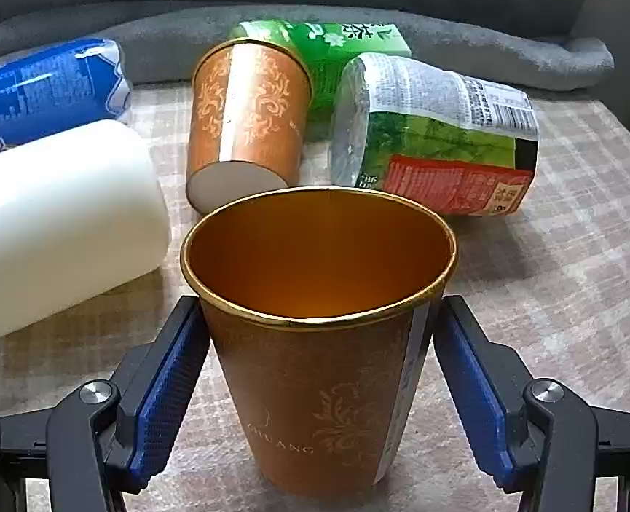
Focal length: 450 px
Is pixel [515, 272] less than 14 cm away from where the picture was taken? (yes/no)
no
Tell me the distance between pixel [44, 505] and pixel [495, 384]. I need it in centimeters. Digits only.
16.0
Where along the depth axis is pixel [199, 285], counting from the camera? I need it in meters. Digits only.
0.098
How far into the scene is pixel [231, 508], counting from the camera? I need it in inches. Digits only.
5.7
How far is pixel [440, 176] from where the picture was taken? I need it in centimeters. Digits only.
20.1
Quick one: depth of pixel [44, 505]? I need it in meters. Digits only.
0.127
